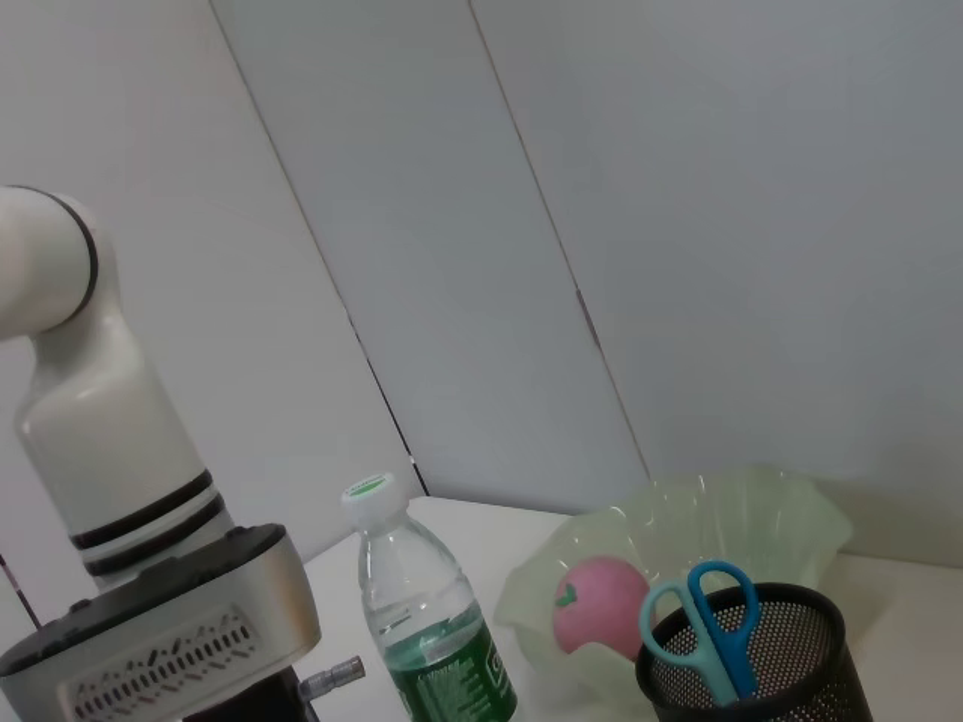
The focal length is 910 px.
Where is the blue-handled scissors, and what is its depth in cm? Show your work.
Position in the image: (719, 658)
Endpoints: (665, 661), (759, 611)
Apparent size = sqrt((759 - 665)^2 + (661 - 611)^2) = 106 px
True size: about 4.4 cm
Distance from the camera = focal length * true size / apparent size = 910 * 4.4 / 106 = 37.8 cm
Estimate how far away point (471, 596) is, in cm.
50.7
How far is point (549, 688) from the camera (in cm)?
57.0
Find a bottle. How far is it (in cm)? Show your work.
Position in the image: (423, 612)
Endpoints: (369, 628), (470, 586)
Apparent size = sqrt((470 - 369)^2 + (628 - 586)^2) = 109 px
True size: about 5.9 cm
Distance from the camera = focal length * true size / apparent size = 910 * 5.9 / 109 = 49.3 cm
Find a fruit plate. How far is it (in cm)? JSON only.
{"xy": [763, 519], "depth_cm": 59.4}
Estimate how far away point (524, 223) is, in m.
0.693
